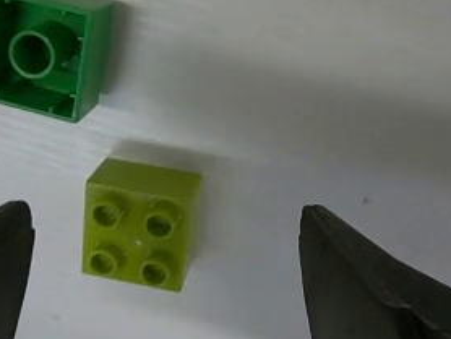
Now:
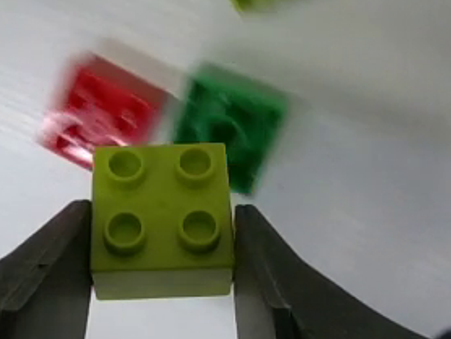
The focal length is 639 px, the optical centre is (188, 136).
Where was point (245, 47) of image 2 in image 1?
out of view
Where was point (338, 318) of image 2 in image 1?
on the gripper
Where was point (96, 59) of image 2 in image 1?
out of view
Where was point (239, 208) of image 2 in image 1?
on the gripper
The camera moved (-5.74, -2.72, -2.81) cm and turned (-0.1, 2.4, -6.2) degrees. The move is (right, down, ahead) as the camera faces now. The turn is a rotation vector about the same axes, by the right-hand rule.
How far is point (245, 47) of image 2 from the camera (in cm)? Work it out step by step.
Same point in image 1: out of view, so can't triangulate
Depth ≈ 21.0 cm
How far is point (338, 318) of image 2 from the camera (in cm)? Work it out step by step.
Same point in image 1: it moves with the camera, so can't triangulate
Depth ≈ 8.2 cm
